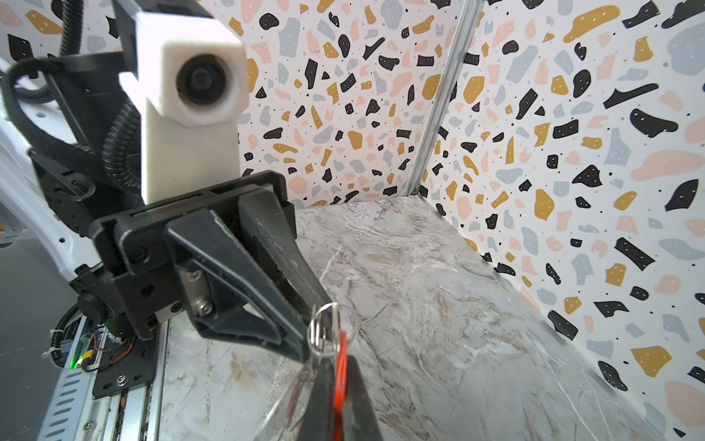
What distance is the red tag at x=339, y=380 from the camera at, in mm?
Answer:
about 78 millimetres
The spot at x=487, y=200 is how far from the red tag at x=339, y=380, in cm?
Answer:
about 73.7 centimetres
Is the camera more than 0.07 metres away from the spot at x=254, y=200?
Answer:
yes
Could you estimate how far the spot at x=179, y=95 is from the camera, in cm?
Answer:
about 9.6 centimetres
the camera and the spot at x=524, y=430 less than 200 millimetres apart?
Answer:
no
